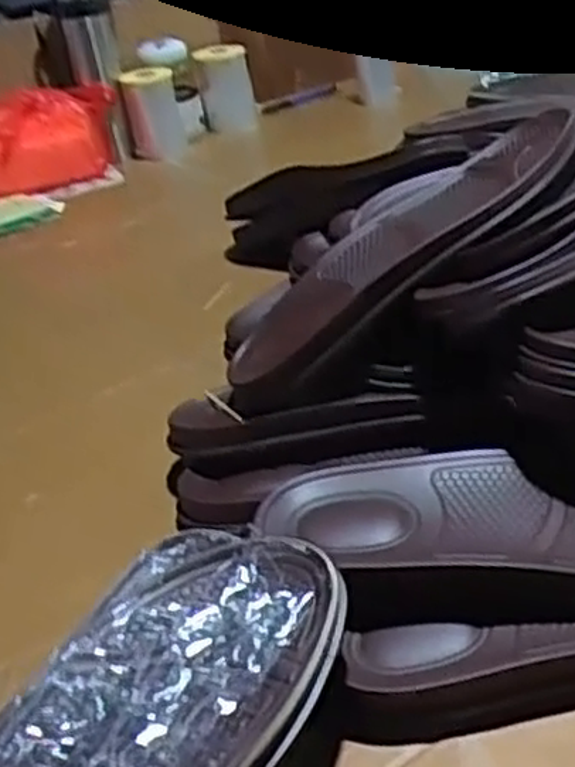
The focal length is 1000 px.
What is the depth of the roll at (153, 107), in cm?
127.1
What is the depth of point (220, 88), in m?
1.323
